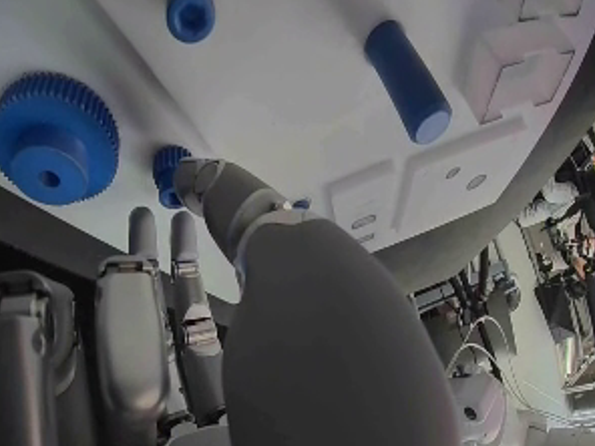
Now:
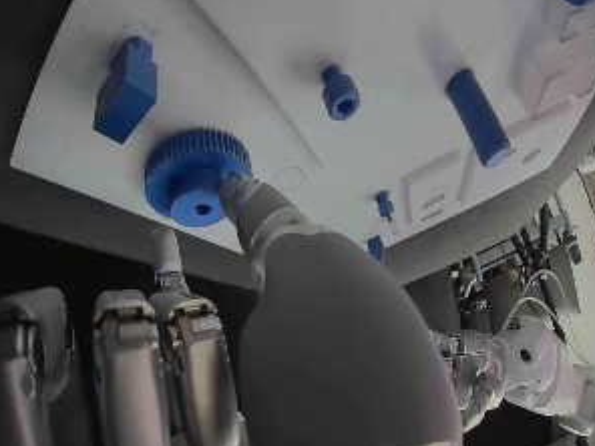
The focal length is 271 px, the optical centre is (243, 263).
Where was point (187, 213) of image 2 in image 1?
[31, 181]
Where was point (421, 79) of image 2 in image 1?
[326, 30]
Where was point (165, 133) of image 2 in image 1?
[12, 75]
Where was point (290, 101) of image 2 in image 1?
[135, 28]
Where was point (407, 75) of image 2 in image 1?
[306, 11]
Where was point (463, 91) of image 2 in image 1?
[386, 45]
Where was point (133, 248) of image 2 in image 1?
[10, 229]
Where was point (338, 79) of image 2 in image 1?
out of view
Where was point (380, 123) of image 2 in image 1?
[278, 87]
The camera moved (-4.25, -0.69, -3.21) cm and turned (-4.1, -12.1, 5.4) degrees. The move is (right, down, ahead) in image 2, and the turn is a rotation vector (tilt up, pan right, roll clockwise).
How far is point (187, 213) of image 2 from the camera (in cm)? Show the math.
Match in image 1: (31, 181)
Lens distortion: too large to triangulate
Depth by eye: about 14.1 cm
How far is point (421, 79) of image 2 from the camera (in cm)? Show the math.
Match in image 1: (326, 30)
Lens distortion: too large to triangulate
Depth by eye: about 9.5 cm
